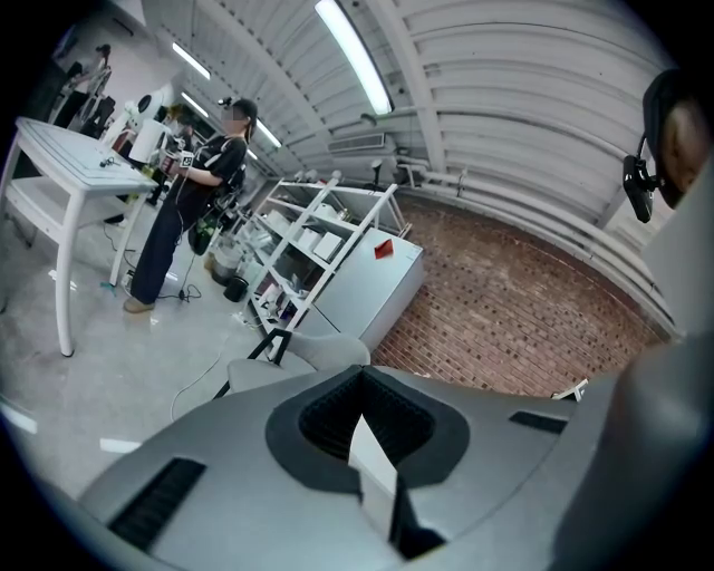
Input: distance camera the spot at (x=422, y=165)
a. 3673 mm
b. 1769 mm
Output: b
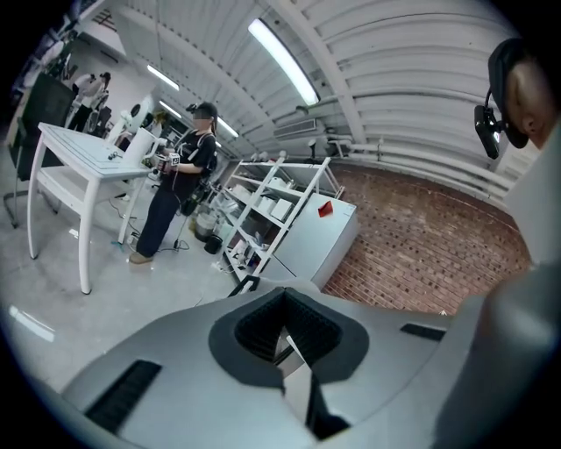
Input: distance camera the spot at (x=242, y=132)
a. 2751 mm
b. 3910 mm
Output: b
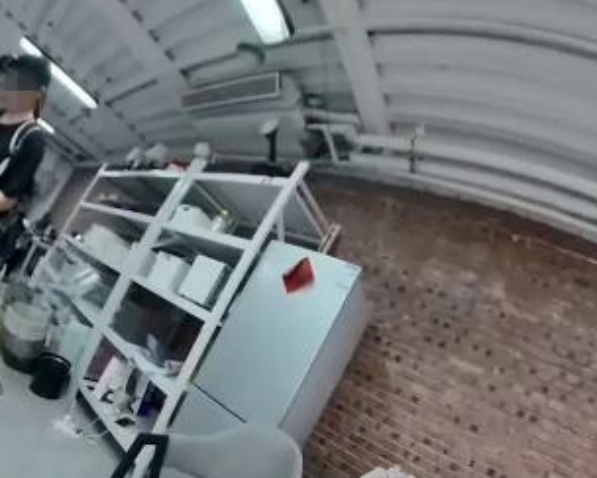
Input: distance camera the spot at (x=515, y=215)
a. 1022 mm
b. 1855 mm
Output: b
